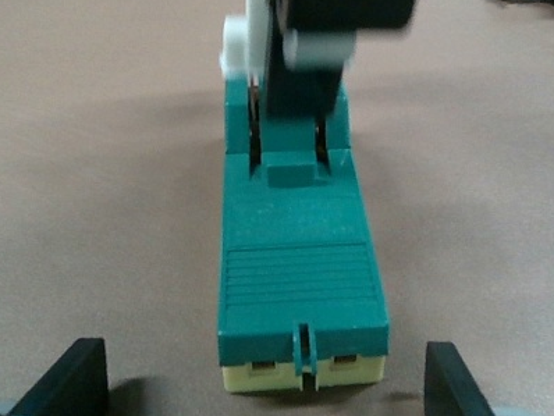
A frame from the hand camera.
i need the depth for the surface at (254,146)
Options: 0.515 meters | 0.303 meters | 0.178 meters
0.178 meters
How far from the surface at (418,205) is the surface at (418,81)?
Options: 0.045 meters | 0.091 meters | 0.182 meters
0.091 meters
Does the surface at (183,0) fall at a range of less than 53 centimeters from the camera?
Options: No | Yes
Yes
